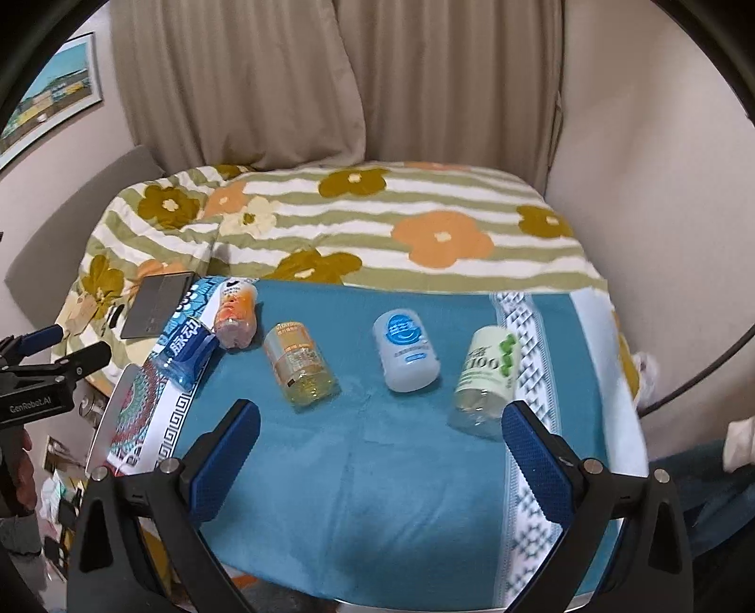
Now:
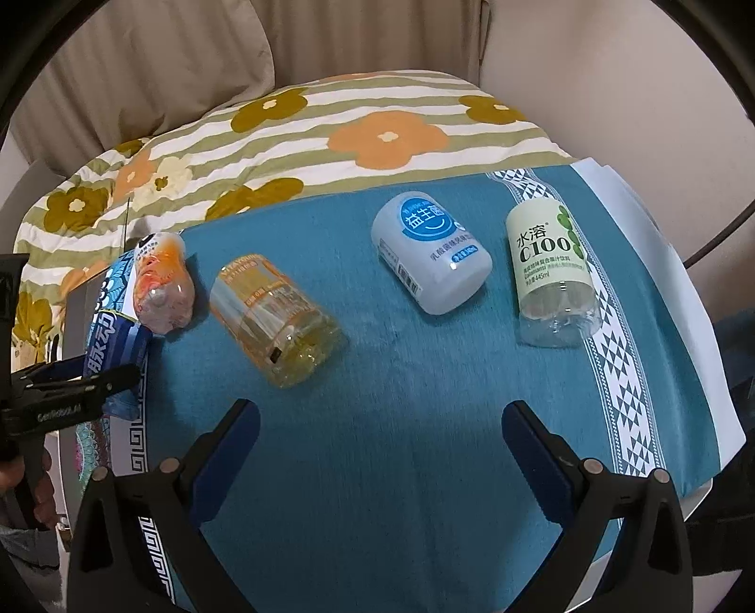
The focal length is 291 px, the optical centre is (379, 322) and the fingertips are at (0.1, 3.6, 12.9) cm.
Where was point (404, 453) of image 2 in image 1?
[341, 464]
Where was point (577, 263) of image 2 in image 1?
[497, 379]
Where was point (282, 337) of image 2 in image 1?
[297, 375]
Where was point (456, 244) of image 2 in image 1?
[412, 351]
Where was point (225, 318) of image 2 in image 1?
[270, 353]
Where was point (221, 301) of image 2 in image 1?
[271, 343]
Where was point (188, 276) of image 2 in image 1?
[255, 318]
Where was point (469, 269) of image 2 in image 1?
[414, 368]
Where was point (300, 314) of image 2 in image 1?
[312, 366]
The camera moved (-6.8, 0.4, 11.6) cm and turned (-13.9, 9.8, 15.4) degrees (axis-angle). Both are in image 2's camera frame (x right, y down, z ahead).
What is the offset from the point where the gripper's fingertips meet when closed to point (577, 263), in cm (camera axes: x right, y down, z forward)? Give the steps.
Same point in image 1: (497, 379)
Lens distortion: too large to triangulate
Depth by eye ~ 16.4 cm
Right of the camera ~ 13.7 cm
Down from the camera ~ -4.1 cm
From the fingertips = (right, down, depth) - fingertips = (13.7, -4.1, 16.4) - (0.1, 3.6, 12.9) = (13.6, -7.7, 3.5) cm
Between the fingers? no
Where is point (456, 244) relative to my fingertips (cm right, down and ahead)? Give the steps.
Same point in image 1: (412, 351)
Lens distortion: small
Without the rotation = (412, 351) rotated by (13.9, -9.8, -15.4) degrees = (359, 278)
Disparity in x = 359 - 456 = -97 px
Pixels from centre = 359 - 379 = -20 px
Depth = (focal length * move right - pixels from centre * move ahead) / disparity = (291 * (-6.8) - (-20) * 11.6) / (-97) = (-1978.8 - (-232)) / (-97) = -1746.8 / (-97) = 18.0 cm
Right of the camera ~ 5.0 cm
Down from the camera ~ -5.0 cm
From the fingertips = (right, down, depth) - fingertips = (5.0, -5.0, 18.0) - (0.1, 3.6, 12.9) = (4.9, -8.6, 5.1) cm
Between the fingers? no
